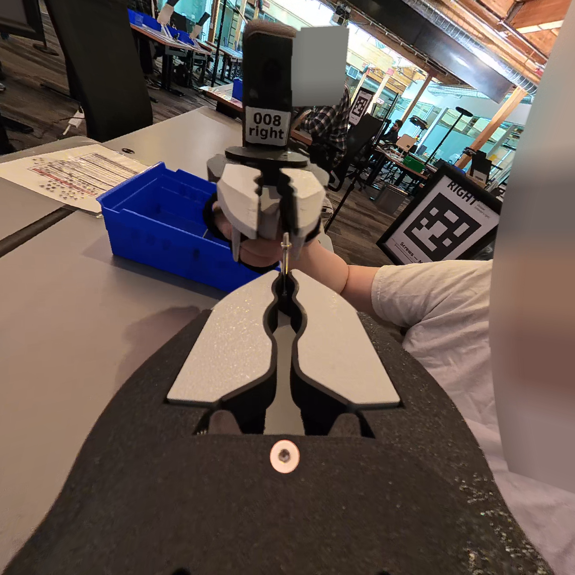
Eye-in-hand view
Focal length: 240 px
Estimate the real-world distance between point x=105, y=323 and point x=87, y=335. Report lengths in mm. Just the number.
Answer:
24
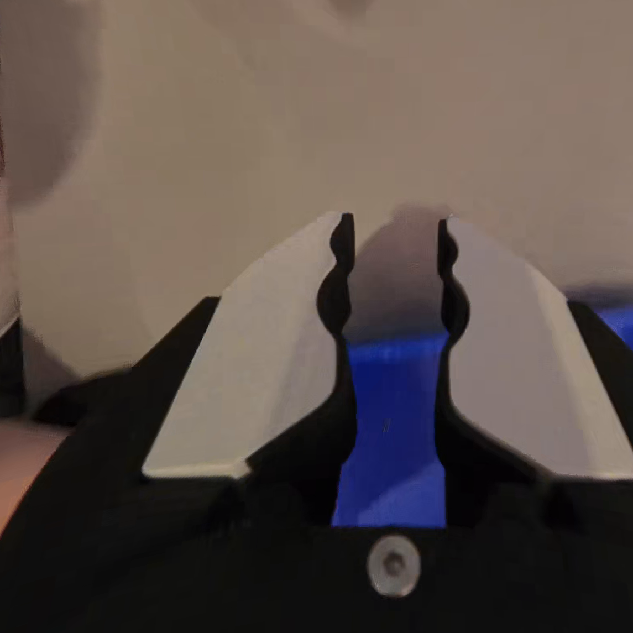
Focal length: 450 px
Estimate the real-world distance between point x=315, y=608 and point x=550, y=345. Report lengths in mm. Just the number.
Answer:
56
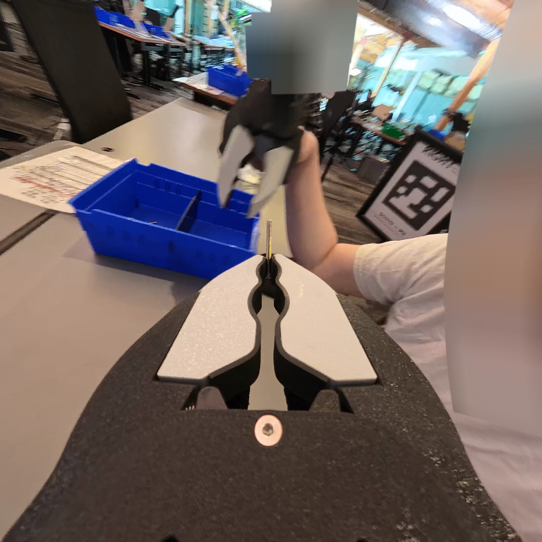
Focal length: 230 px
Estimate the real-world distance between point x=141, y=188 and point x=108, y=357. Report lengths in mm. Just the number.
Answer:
374
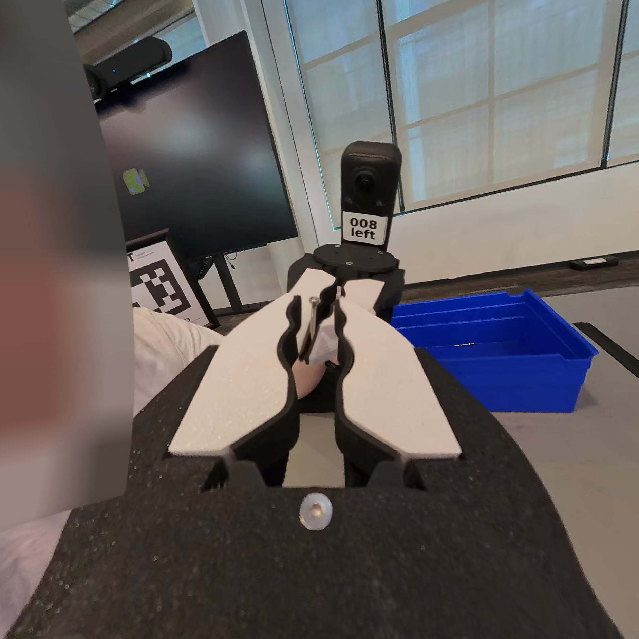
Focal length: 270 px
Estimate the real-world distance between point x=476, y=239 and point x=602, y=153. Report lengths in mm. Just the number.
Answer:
1038
